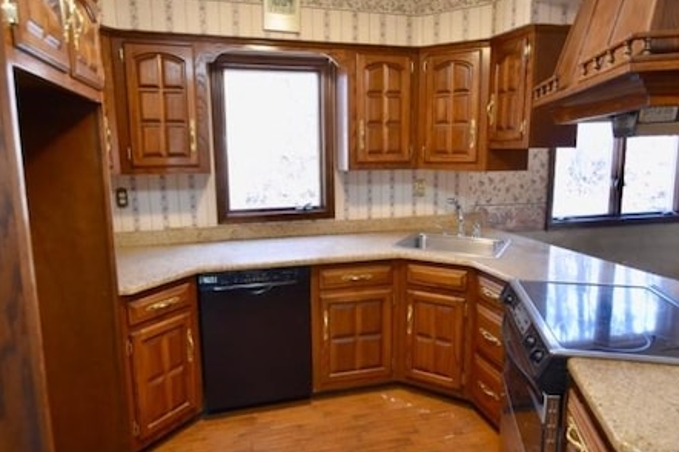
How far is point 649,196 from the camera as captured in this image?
11.6 feet

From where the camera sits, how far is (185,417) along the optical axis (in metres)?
2.26

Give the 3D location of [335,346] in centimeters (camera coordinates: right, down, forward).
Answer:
(-2, 72, 247)

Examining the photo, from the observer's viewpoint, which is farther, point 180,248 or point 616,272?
point 180,248

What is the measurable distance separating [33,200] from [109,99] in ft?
2.62

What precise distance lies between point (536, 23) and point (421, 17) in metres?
0.79

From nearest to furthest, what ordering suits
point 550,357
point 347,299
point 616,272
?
point 550,357
point 616,272
point 347,299

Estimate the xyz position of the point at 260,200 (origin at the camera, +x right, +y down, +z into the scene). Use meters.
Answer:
(-0.56, -0.19, 2.84)

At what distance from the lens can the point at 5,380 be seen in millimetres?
1016

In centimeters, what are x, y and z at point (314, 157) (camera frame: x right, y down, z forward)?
(-18, -51, 286)

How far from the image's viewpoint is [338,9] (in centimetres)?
254

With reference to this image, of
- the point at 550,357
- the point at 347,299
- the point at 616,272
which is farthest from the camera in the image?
the point at 347,299

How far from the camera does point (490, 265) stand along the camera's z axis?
214 cm

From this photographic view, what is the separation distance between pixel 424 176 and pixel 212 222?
159 centimetres

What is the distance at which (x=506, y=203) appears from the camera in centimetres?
305

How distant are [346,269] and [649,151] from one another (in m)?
3.03

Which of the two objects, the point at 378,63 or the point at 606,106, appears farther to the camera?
the point at 378,63

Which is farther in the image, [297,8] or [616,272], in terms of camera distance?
[297,8]

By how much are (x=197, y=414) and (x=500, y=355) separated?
5.56 feet

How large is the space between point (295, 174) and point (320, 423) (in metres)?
1.58

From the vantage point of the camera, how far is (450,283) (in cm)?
231

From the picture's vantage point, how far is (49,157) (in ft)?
5.36

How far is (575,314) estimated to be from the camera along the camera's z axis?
148 cm
